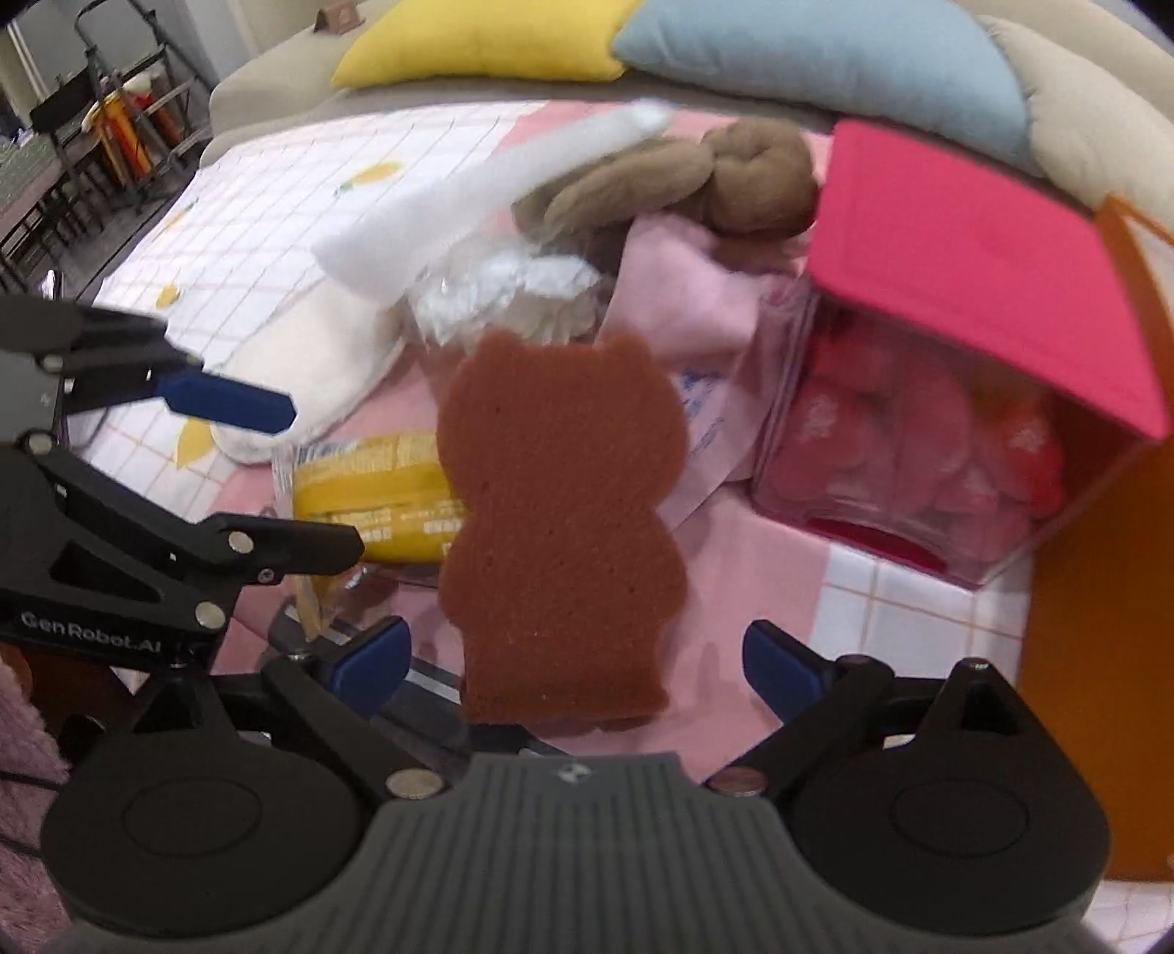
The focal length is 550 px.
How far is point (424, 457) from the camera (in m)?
0.193
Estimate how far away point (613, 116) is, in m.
0.177
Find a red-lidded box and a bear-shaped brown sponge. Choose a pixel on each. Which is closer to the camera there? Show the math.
Red-lidded box: at (976, 294), depth: about 10.7 cm
Bear-shaped brown sponge: at (561, 514), depth: about 15.5 cm
Compare the depths: 10.7 < 15.5
Answer: red-lidded box
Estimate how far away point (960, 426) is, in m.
0.132
